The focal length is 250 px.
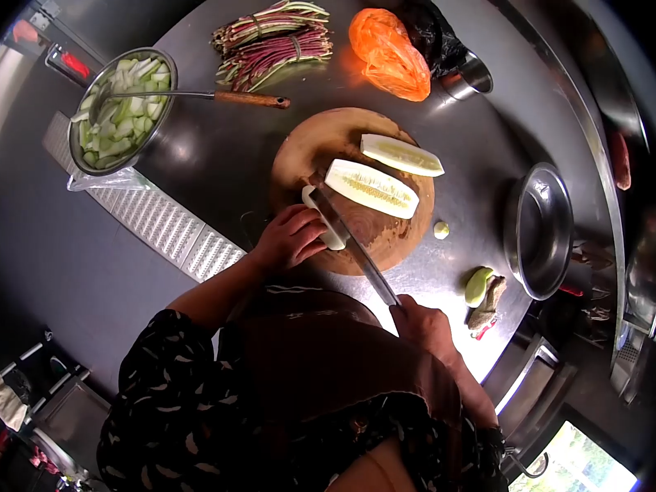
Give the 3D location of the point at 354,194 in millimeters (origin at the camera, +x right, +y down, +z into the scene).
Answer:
(47, -90, 432)

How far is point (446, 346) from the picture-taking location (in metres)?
0.31

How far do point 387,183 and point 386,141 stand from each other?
85 millimetres

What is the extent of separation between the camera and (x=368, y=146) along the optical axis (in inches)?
17.06

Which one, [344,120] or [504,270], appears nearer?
[344,120]

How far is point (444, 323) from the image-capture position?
12.79 inches

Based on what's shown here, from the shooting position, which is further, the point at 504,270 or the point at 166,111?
the point at 504,270

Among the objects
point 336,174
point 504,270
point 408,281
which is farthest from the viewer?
point 504,270

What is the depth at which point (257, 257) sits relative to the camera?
394 mm

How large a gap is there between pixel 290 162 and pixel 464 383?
46.2 cm

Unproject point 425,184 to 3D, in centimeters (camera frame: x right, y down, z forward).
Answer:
(20.5, -13.2, 49.4)

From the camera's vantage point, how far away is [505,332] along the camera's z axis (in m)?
0.68

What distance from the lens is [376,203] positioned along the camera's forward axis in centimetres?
44.0

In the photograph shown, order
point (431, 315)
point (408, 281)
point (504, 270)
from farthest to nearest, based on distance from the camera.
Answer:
1. point (504, 270)
2. point (408, 281)
3. point (431, 315)

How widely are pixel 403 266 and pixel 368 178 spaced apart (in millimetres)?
227

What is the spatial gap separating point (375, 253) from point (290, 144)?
262 mm

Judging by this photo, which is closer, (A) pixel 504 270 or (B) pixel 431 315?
(B) pixel 431 315

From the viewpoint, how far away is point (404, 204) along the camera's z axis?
1.466 ft

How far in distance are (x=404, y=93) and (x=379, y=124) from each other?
148 millimetres

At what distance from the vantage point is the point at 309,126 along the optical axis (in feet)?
1.41

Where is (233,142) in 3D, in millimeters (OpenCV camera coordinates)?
(-188, -212, 454)

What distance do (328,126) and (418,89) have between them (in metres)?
0.28

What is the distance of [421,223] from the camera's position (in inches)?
19.78
